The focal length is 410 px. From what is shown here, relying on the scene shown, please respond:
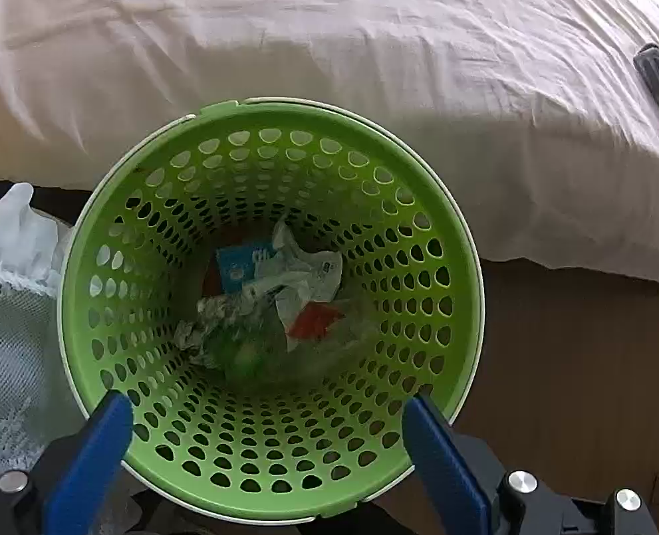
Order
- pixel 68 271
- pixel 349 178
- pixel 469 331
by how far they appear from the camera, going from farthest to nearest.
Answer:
pixel 349 178 > pixel 469 331 > pixel 68 271

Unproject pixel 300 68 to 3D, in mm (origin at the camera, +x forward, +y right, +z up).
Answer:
(284, -17, 150)

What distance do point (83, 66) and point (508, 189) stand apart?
0.396 metres

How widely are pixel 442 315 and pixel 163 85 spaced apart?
269 millimetres

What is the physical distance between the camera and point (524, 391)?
2.753 feet

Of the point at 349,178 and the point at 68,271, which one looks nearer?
the point at 68,271

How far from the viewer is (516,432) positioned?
0.825 m

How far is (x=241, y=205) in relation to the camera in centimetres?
39.7

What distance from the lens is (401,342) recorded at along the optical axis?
338 mm

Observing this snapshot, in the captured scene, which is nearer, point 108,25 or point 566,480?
point 108,25

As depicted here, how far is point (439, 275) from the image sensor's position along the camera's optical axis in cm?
29.3

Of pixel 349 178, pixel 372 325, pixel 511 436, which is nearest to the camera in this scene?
pixel 349 178

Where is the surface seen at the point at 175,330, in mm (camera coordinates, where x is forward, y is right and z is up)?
(418, -166, -68)

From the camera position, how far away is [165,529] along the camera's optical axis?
0.564 meters

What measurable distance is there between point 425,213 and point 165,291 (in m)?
0.267

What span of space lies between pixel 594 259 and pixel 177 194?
55.3 centimetres

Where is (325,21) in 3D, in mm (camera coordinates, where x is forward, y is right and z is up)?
(292, 4, 201)

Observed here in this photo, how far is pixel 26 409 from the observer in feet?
0.625

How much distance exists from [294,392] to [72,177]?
1.047 ft

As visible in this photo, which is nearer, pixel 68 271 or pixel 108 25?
pixel 68 271

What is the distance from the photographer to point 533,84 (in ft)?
1.069

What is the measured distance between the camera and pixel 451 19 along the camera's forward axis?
325 mm

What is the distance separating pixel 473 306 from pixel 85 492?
0.793ft
